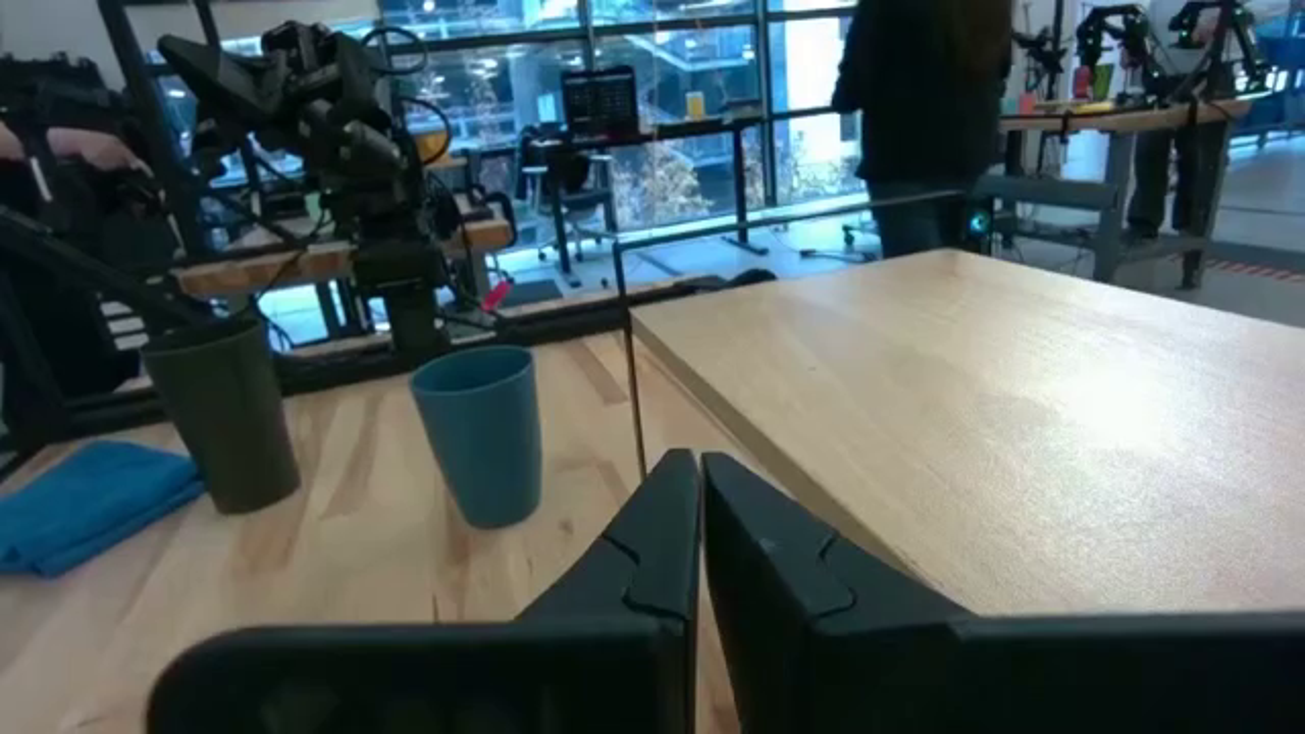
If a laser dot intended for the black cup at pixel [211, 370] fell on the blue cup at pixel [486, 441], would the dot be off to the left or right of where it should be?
right
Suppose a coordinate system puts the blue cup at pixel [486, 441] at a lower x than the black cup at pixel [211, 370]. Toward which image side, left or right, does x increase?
left
